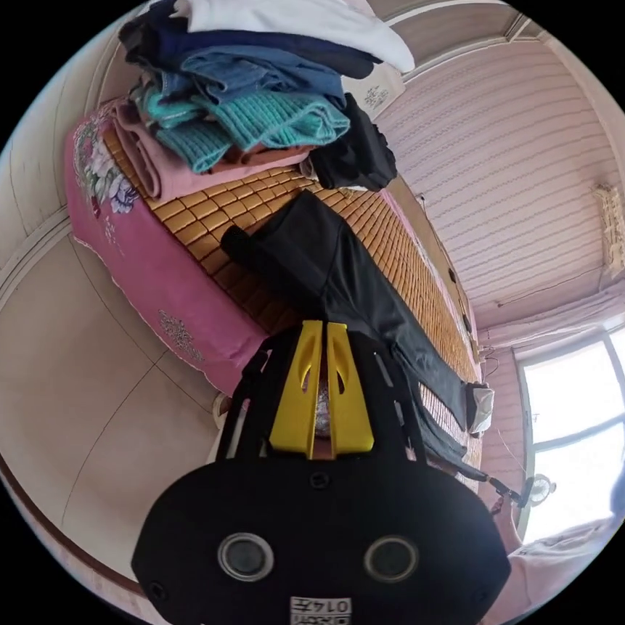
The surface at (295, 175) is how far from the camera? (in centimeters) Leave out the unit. 45.9
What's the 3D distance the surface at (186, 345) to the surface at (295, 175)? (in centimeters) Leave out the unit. 46.2
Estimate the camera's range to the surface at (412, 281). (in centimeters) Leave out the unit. 77.5
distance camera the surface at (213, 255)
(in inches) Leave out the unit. 10.4
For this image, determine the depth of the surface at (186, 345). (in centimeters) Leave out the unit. 30.4
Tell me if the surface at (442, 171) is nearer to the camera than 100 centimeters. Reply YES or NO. NO
